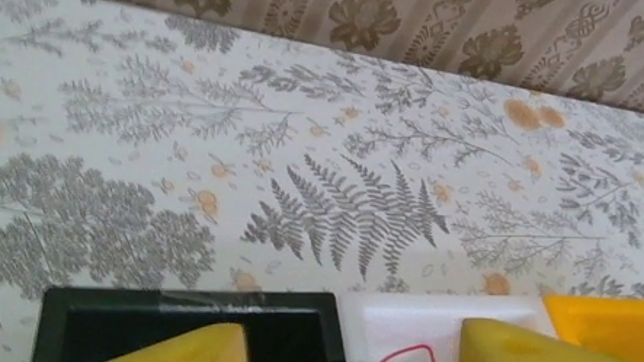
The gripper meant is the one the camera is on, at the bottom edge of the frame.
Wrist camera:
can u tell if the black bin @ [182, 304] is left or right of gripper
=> left
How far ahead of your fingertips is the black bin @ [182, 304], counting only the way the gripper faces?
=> 0.106 m
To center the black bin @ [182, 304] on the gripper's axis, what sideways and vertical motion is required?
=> left 0.065 m / down 0.085 m
